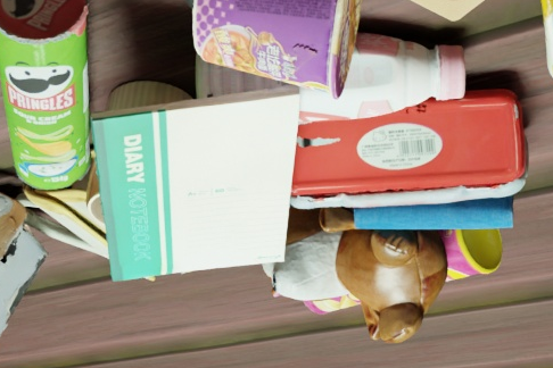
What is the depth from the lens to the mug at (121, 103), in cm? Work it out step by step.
Edges: (179, 87), (91, 215)
True span across the view: about 13.2 cm
Apparent span = sqrt((179 - 91)^2 + (215 - 87)^2) = 155 px
Focal length: about 1040 px
Depth = focal length * true span / apparent span = 1040 * 13.2 / 155 = 88.6 cm
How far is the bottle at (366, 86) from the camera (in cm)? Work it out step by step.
Edges: (195, 98), (463, 59)
True span across the view: about 20.3 cm
Apparent span = sqrt((463 - 195)^2 + (98 - 59)^2) = 271 px
Depth = focal length * true span / apparent span = 1040 * 20.3 / 271 = 77.9 cm
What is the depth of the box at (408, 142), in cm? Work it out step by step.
Edges: (294, 166), (526, 139)
True span across the view: about 19.5 cm
Apparent span = sqrt((526 - 294)^2 + (166 - 139)^2) = 234 px
Depth = focal length * true span / apparent span = 1040 * 19.5 / 234 = 86.7 cm
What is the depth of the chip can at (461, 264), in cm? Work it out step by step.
Edges: (304, 302), (502, 252)
True span across the view: about 20.5 cm
Apparent span = sqrt((502 - 304)^2 + (302 - 252)^2) = 204 px
Depth = focal length * true span / apparent span = 1040 * 20.5 / 204 = 104.5 cm
